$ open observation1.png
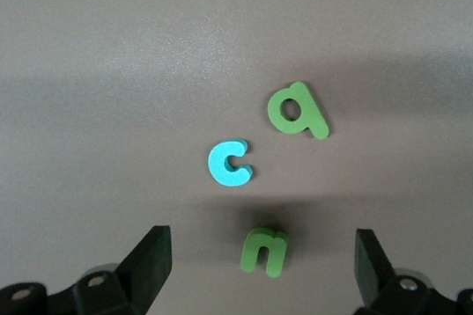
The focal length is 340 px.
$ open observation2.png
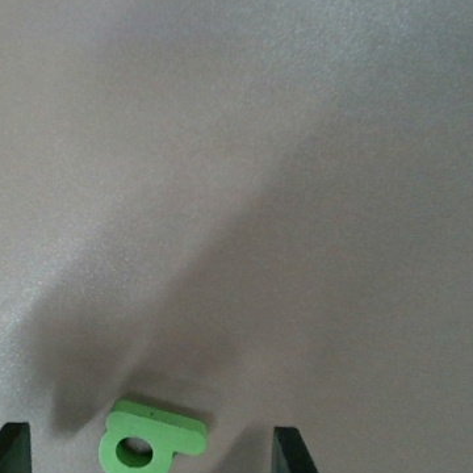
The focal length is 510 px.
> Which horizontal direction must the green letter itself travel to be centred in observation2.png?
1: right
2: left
1
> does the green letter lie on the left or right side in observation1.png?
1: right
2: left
1
